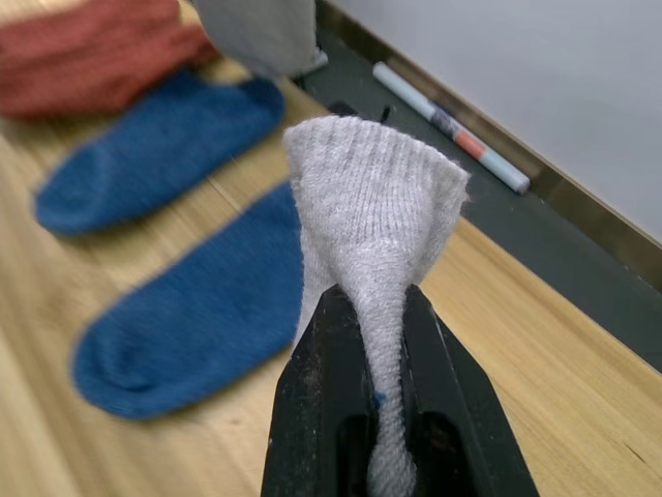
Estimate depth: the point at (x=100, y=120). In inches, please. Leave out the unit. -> 12.2
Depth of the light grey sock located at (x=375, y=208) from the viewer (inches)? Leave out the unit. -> 3.6
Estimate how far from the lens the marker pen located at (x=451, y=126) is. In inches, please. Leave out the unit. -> 43.9
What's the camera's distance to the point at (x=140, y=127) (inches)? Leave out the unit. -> 11.4
